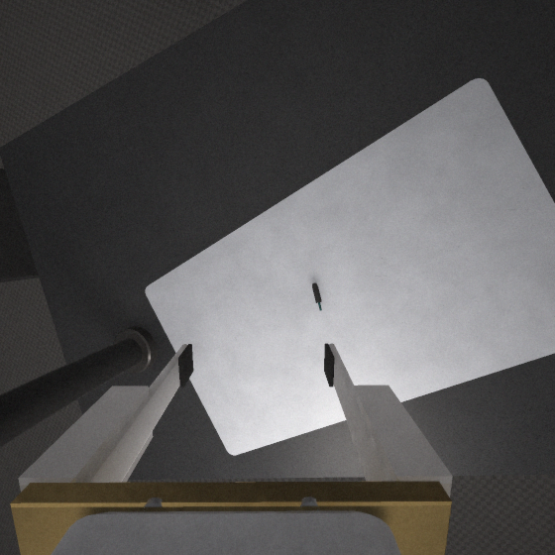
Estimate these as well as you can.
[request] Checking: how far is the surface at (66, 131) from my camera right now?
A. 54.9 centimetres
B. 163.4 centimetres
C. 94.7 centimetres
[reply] A. 54.9 centimetres
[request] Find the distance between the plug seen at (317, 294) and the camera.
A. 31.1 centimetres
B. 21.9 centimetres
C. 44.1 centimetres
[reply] C. 44.1 centimetres
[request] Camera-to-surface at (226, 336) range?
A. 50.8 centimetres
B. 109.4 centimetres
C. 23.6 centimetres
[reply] A. 50.8 centimetres
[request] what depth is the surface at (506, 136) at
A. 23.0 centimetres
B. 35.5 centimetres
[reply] B. 35.5 centimetres
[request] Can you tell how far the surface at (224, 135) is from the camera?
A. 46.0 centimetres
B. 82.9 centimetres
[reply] A. 46.0 centimetres
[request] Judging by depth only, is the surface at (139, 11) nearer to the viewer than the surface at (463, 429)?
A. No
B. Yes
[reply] A. No
